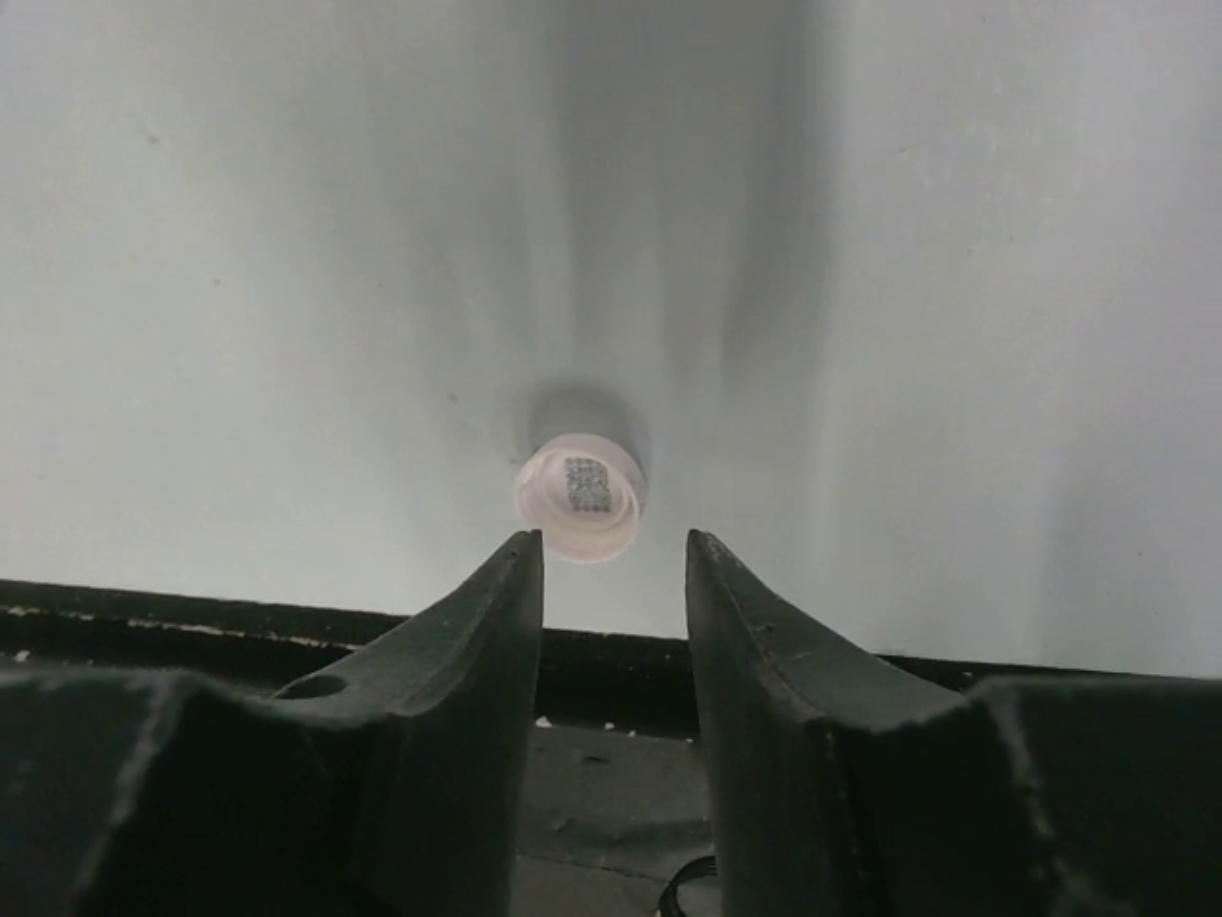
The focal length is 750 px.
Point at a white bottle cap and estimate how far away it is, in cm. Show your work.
Location: (579, 491)
Edges: (538, 450), (631, 544)
Size in the image = sqrt((631 - 538)^2 + (544 - 450)^2) = 132 px
Physical size ≈ 3.2 cm
Depth = focal length * physical size / size in the image = 750 * 3.2 / 132 = 18.2 cm
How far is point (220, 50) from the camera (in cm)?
15.9
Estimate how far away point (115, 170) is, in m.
0.179
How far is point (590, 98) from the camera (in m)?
0.145
